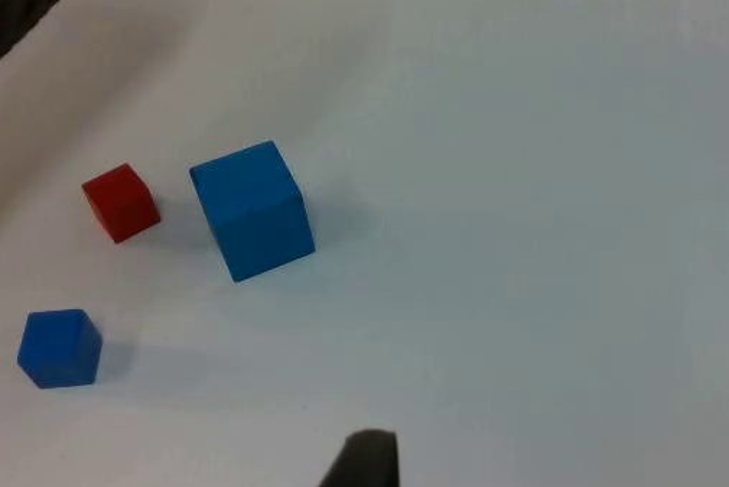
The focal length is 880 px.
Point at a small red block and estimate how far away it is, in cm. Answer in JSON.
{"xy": [121, 200], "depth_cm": 50.1}
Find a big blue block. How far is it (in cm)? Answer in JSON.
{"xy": [250, 195], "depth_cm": 46.9}
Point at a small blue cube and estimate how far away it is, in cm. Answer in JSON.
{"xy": [59, 344], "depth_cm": 43.8}
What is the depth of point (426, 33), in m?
0.636
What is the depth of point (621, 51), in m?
0.616
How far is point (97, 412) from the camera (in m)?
0.443
